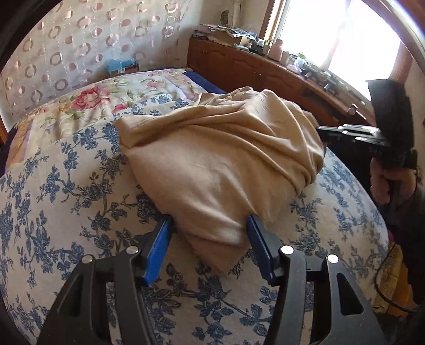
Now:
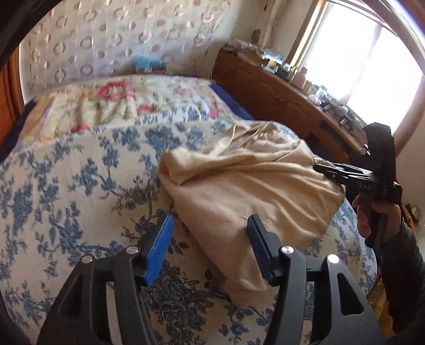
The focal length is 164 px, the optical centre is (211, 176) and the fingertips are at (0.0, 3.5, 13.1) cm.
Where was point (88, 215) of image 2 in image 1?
[54, 220]
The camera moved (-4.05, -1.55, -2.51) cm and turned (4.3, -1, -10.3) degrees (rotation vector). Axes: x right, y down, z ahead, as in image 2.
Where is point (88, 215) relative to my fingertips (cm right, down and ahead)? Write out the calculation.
Same point in image 1: (54, 220)
Lens distortion: too large to triangulate
Depth: about 12.6 cm
Right of the camera: about -12.1 cm
Down from the camera: about 3.9 cm
Offset = (right, down, depth) - fingertips = (-12.1, 3.9, 12.6) - (0.0, 3.5, 13.1) = (-12.1, 0.4, -0.5) cm
Would closing now pinch that exact spot? no
